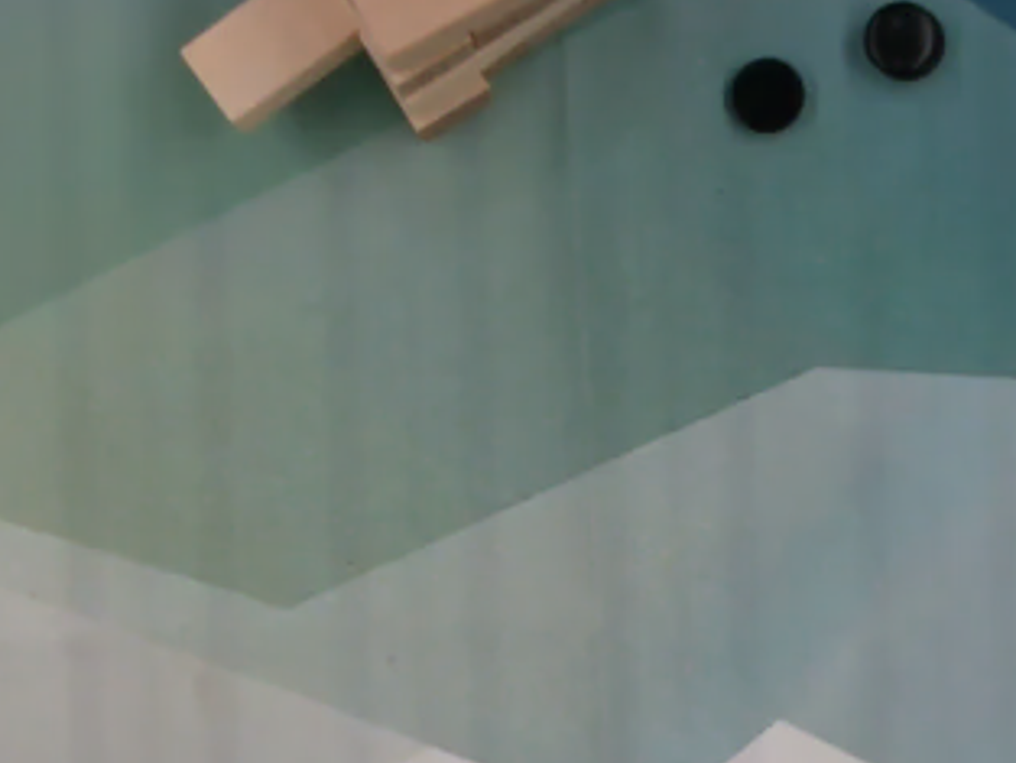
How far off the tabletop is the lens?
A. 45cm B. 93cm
A. 45cm

